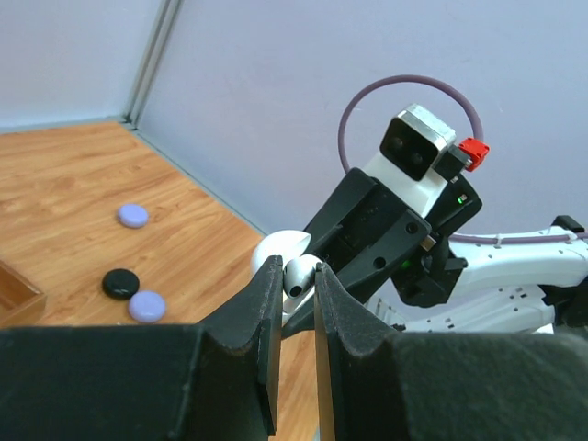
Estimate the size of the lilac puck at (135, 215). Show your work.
Actual span ~ 4.8 cm
Edges: (118, 215), (148, 215)
Span in pixels = 148 - 118 = 30 px
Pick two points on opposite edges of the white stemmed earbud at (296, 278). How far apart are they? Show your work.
Actual span ~ 1.8 cm
Edges: (290, 299), (305, 254)
Span in pixels = sqrt((305 - 290)**2 + (299 - 254)**2) = 47 px
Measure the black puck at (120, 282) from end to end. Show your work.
Actual span ~ 4.5 cm
Edges: (120, 268), (120, 299)
Span in pixels = 299 - 268 = 31 px
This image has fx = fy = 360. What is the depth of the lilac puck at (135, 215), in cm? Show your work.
Depth = focal length * actual span / span in pixels = 360 * 4.8 / 30 = 57.6 cm
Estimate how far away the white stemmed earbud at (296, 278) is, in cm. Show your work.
Depth = focal length * actual span / span in pixels = 360 * 1.8 / 47 = 13.8 cm
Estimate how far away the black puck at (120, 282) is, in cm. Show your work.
Depth = focal length * actual span / span in pixels = 360 * 4.5 / 31 = 52.3 cm
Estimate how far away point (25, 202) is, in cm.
53.2
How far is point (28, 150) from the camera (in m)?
0.61
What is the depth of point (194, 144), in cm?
89.2
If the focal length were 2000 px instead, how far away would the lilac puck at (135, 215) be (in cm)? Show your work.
Depth = focal length * actual span / span in pixels = 2000 * 4.8 / 30 = 320.0 cm
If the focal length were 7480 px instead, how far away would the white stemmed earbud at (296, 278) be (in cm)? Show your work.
Depth = focal length * actual span / span in pixels = 7480 * 1.8 / 47 = 286.5 cm
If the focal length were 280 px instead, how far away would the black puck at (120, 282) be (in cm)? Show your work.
Depth = focal length * actual span / span in pixels = 280 * 4.5 / 31 = 40.6 cm
